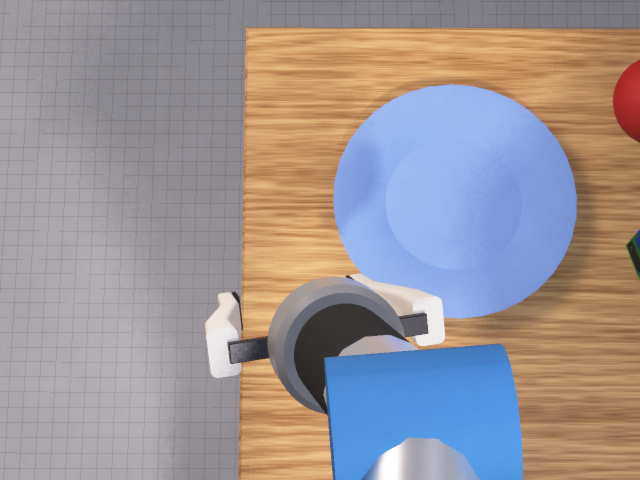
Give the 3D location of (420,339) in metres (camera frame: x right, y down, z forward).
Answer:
(0.057, 0.056, 0.760)

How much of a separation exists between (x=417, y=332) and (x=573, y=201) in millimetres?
271

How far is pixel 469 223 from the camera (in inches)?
38.80

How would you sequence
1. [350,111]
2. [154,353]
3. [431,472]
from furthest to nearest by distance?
[154,353], [350,111], [431,472]

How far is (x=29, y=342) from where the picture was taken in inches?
64.54

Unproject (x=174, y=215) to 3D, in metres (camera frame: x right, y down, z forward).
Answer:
(-0.181, -0.030, 1.680)

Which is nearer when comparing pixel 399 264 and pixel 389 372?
pixel 389 372

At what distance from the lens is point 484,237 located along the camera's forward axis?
0.98m

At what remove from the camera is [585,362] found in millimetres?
964

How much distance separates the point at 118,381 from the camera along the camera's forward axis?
64.06 inches

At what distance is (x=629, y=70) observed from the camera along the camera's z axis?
0.97 metres

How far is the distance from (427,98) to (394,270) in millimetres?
133

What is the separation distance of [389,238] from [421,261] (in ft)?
0.09

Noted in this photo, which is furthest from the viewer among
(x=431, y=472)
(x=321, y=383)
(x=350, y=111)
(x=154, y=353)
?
(x=154, y=353)

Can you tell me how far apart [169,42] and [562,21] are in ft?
1.67

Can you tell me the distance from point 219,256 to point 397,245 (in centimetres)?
71.0

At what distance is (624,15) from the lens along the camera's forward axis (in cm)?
174.9

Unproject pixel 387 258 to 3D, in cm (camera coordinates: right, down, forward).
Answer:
(4.9, 1.3, 97.2)

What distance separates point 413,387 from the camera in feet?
1.78

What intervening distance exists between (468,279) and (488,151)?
10.0 centimetres

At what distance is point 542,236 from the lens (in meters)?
0.97

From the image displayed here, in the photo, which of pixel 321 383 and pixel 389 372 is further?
pixel 321 383

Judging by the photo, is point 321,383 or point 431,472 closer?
point 431,472
